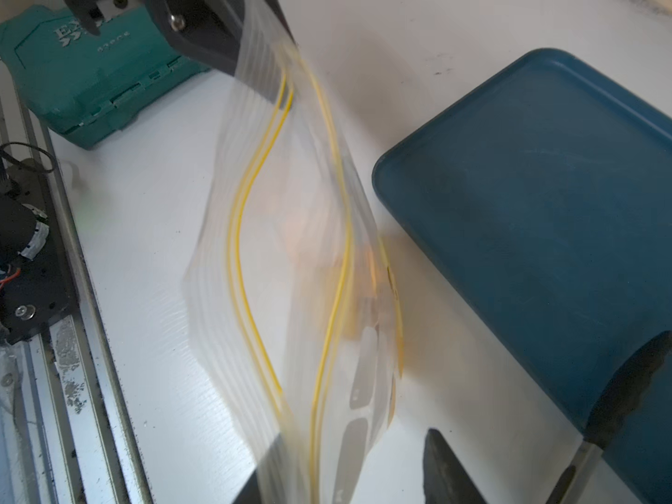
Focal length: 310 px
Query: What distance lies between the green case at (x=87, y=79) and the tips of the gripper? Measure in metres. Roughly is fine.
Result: 0.44
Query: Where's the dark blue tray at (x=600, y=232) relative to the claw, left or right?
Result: right
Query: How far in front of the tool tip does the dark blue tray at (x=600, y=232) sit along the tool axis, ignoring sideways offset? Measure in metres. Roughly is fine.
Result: 0.20
